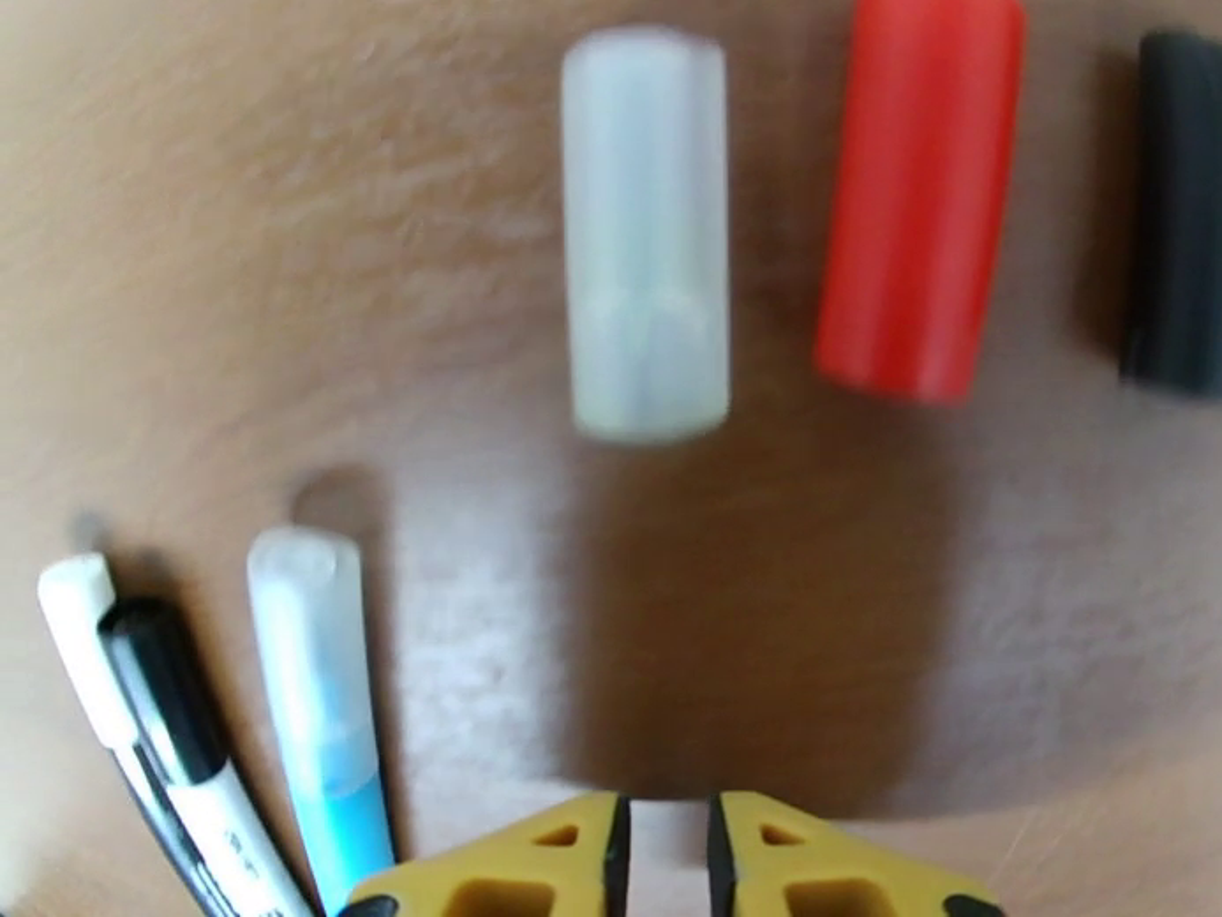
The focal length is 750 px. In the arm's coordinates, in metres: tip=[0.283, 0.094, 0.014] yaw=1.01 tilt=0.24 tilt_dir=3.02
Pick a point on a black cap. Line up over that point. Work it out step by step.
Black cap: pixel (143, 632)
Going straight down, the gripper lands at: (707, 779)
Error right in the picture ≈ -0.086 m
Error up in the picture ≈ 0.019 m
Picture right, in the arm's axes = (cos(yaw), sin(yaw)) = (cos(1.01), sin(1.01)) = (0.532, 0.847)
Picture up, in the arm's axes = (-sin(yaw), cos(yaw)) = (-0.847, 0.532)
Move = error right × picture right + error up × picture up = -0.086 × (0.532, 0.847) + 0.019 × (-0.847, 0.532) = (-0.062, -0.063) m
New position = tip + move = (0.283, 0.094) + (-0.062, -0.063) = (0.221, 0.031) m
Length of the move = √((-0.062)² + (-0.063)²) = 0.088 m
Lined up already (within 0.02 m)? 0.088 ≥ 0.02, so no
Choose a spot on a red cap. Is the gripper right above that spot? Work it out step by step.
Red cap: pixel (937, 32)
Going straight down, the gripper lands at: (707, 779)
Error right in the picture ≈ 0.022 m
Error up in the picture ≈ 0.091 m
Picture right, in the arm's axes = (cos(yaw), sin(yaw)) = (cos(1.01), sin(1.01)) = (0.532, 0.847)
Picture up, in the arm's axes = (-sin(yaw), cos(yaw)) = (-0.847, 0.532)
Move = error right × picture right + error up × picture up = 0.022 × (0.532, 0.847) + 0.091 × (-0.847, 0.532) = (-0.065, 0.067) m
New position = tip + move = (0.283, 0.094) + (-0.065, 0.067) = (0.218, 0.161) m
Length of the move = √((-0.065)² + 0.067²) = 0.093 m
Lined up (within 0.02 m)? 0.093 ≥ 0.02, so no
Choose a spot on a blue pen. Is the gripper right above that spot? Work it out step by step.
Blue pen: pixel (305, 572)
Going straight down, the gripper lands at: (707, 779)
Error right in the picture ≈ -0.049 m
Error up in the picture ≈ 0.033 m
Picture right, in the arm's axes = (cos(yaw), sin(yaw)) = (cos(1.01), sin(1.01)) = (0.532, 0.847)
Picture up, in the arm's axes = (-sin(yaw), cos(yaw)) = (-0.847, 0.532)
Move = error right × picture right + error up × picture up = -0.049 × (0.532, 0.847) + 0.033 × (-0.847, 0.532) = (-0.054, -0.024) m
New position = tip + move = (0.283, 0.094) + (-0.054, -0.024) = (0.229, 0.070) m
Length of the move = √((-0.054)² + (-0.024)²) = 0.059 m
Lined up (within 0.02 m)? 0.059 ≥ 0.02, so no
